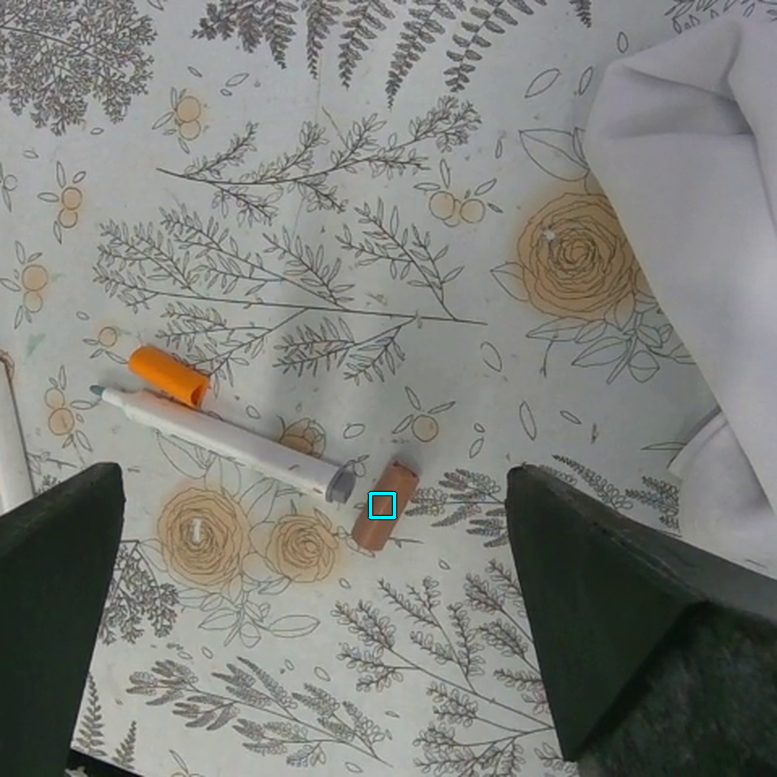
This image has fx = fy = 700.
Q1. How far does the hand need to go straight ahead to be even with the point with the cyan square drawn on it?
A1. Estimated 4.4cm.

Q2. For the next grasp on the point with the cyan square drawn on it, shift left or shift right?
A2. My answer: right.

